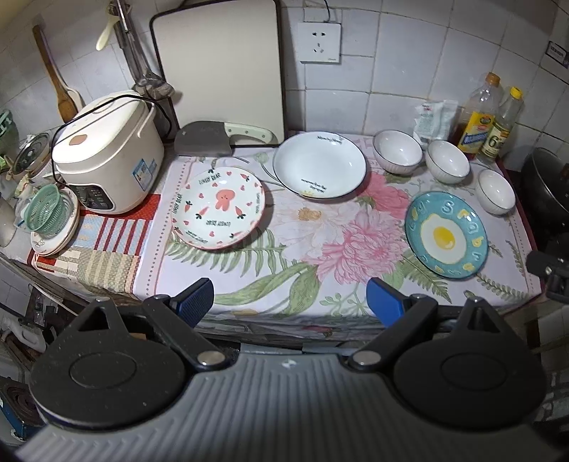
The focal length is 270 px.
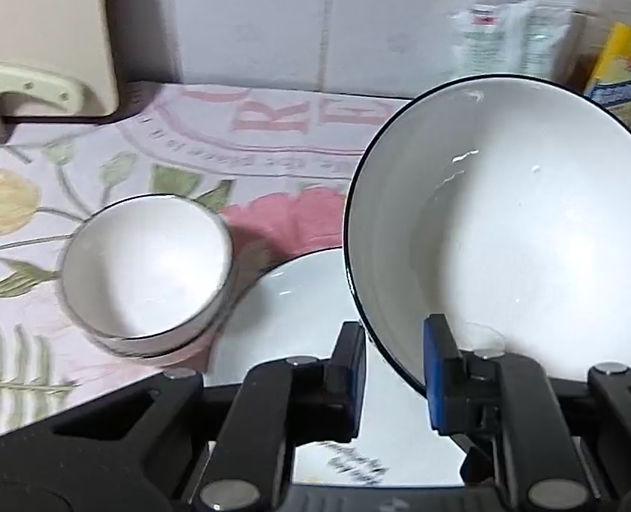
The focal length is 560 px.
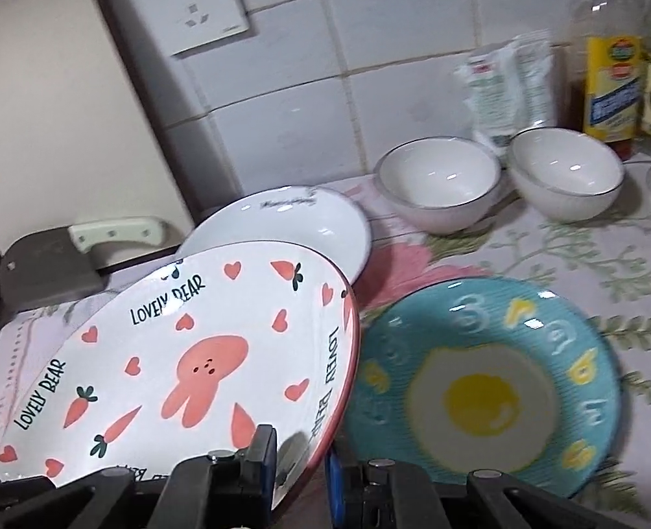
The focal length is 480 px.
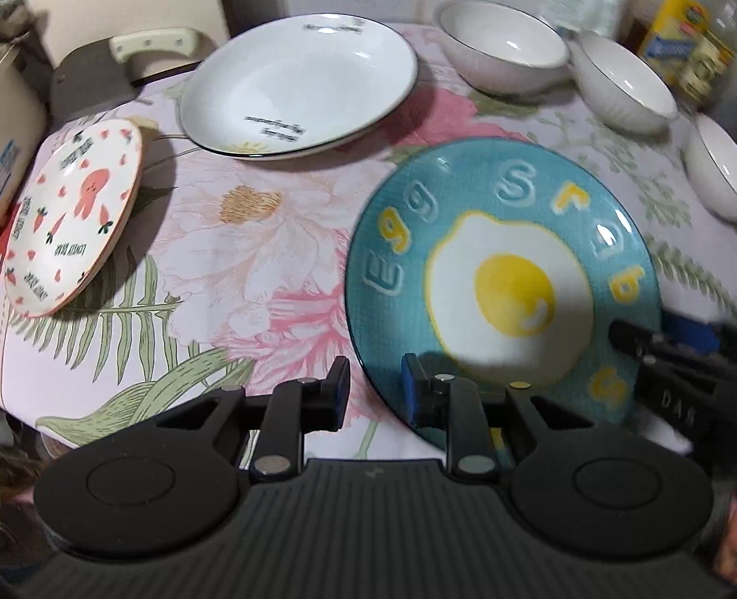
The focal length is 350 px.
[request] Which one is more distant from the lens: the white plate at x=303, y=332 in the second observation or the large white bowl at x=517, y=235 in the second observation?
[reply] the white plate
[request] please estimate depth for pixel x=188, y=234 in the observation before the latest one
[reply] approx. 53.0cm
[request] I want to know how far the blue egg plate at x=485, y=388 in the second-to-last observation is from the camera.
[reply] approx. 33.5cm
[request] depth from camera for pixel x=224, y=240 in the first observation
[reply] approx. 50.5cm
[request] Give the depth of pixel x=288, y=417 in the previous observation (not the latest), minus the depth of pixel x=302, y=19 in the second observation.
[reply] -33.5cm
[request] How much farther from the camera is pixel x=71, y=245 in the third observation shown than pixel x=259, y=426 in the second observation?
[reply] 42.2cm
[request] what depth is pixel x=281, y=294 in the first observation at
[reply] approx. 44.9cm
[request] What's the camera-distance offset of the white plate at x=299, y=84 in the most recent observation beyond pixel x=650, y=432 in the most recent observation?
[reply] approx. 9.2cm
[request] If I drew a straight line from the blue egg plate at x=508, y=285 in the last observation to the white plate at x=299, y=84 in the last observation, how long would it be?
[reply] approx. 24.2cm
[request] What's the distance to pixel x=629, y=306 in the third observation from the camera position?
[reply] approx. 36.1cm
